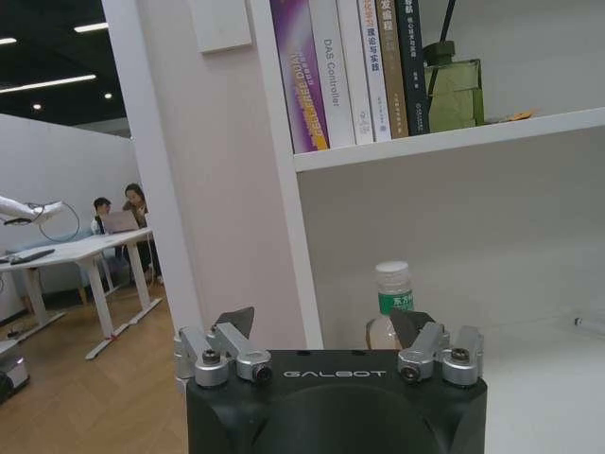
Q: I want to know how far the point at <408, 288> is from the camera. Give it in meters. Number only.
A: 0.432
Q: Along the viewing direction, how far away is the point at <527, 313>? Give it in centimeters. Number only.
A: 66.7
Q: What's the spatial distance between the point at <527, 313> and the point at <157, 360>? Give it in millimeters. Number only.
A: 2322
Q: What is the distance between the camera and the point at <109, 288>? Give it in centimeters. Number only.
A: 431.2
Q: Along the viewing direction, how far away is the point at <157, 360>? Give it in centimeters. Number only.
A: 241.3
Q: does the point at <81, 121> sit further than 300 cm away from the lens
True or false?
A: True.
